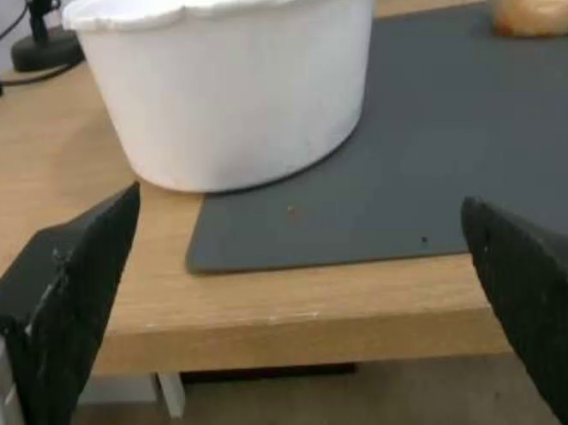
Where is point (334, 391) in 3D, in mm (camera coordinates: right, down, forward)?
(132, 353, 1104)

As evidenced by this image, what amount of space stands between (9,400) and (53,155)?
348 mm

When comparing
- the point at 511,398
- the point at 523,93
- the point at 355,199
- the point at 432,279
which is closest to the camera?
the point at 432,279

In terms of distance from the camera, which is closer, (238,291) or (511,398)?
(238,291)

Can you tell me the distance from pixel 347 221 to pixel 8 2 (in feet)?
2.722

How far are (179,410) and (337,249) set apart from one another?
3.349 feet

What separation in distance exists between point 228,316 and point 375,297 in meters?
0.072

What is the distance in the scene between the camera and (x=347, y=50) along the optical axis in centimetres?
25.9

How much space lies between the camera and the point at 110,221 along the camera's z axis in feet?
0.348

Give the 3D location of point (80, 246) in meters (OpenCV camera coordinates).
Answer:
(-0.046, 0.006, 0.093)

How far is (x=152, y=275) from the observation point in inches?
9.12

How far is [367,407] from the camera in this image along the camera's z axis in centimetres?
106.0

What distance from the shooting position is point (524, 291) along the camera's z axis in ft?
0.321

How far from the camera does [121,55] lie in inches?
9.38

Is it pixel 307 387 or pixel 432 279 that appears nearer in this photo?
pixel 432 279

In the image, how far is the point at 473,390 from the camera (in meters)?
1.056

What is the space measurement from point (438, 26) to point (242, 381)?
90.9 centimetres

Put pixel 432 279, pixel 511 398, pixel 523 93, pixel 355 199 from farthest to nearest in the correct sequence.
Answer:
pixel 511 398 > pixel 523 93 > pixel 355 199 > pixel 432 279

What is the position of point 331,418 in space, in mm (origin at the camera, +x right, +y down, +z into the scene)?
(119, 388, 1049)

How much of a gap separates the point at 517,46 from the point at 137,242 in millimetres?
358

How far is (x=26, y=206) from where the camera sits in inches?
12.14

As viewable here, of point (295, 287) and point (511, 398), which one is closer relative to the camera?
point (295, 287)

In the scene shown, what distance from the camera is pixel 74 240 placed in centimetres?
9.4
